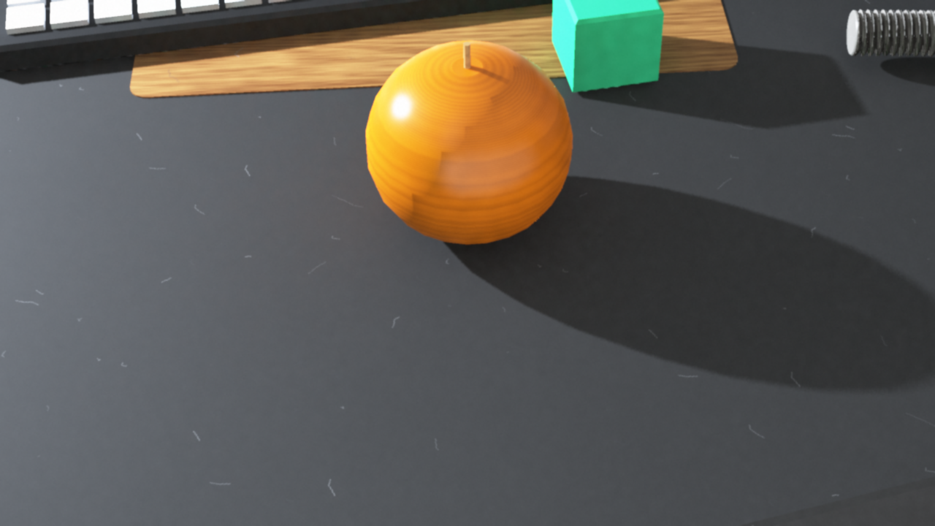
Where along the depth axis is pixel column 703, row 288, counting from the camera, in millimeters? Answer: I'd say 556 mm.
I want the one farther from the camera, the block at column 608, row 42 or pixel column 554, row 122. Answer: The block at column 608, row 42 lies farther out.
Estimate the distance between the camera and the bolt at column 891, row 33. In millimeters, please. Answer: Somewhere near 633 mm.
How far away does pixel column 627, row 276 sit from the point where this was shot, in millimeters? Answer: Roughly 561 mm from the viewpoint.
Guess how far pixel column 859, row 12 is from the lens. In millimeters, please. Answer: Roughly 641 mm from the viewpoint.
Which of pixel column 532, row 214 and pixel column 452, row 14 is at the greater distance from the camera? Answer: Pixel column 452, row 14 is the more distant one.
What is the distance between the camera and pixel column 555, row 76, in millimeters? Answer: Somewhere near 647 mm.
